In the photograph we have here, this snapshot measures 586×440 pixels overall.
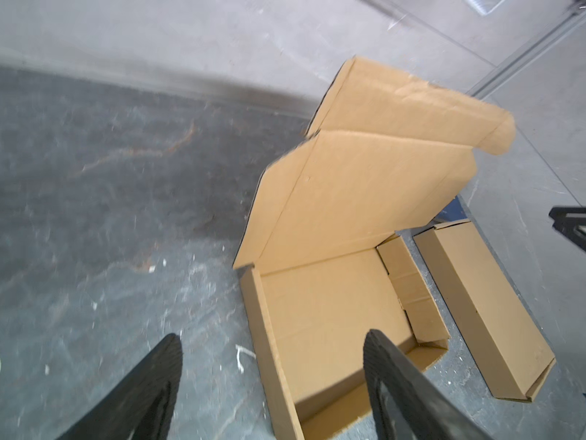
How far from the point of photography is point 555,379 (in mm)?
587

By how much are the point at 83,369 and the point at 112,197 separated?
0.543 ft

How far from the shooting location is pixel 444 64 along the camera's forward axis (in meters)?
0.611

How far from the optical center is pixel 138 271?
0.261m

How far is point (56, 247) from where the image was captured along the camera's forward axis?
231mm

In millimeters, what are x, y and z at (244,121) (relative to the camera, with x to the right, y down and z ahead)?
(-91, -170, 439)

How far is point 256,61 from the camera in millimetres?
426

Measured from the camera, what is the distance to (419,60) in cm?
56.8

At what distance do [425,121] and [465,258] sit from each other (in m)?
0.399

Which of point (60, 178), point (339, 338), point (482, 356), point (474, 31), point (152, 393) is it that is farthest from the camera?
point (474, 31)

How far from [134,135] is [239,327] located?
278 mm

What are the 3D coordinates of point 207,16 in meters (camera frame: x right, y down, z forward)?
(-0.126, -0.277, 0.337)

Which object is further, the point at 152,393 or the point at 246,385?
the point at 246,385

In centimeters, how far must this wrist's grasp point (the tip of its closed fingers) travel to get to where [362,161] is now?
17.6

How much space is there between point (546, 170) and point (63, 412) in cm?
99.6

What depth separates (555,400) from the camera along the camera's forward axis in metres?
0.552

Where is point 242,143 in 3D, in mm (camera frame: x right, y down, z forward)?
(-89, -124, 415)

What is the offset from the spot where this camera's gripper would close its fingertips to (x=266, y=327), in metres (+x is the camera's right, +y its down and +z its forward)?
(-0.020, 0.058, 0.165)

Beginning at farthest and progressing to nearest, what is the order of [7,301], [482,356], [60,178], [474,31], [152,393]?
[474,31]
[482,356]
[60,178]
[7,301]
[152,393]

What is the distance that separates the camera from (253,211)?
0.650 ft

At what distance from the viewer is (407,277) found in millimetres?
436

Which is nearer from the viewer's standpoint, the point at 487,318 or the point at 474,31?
the point at 487,318

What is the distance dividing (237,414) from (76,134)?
1.174ft

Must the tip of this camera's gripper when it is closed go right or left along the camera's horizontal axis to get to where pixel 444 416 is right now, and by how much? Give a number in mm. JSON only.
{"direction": "right", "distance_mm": 40}

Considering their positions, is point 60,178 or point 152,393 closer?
point 152,393

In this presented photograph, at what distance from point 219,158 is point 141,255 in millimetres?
177

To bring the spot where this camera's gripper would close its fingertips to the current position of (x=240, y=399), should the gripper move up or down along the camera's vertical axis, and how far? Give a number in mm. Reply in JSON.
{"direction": "down", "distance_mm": 130}
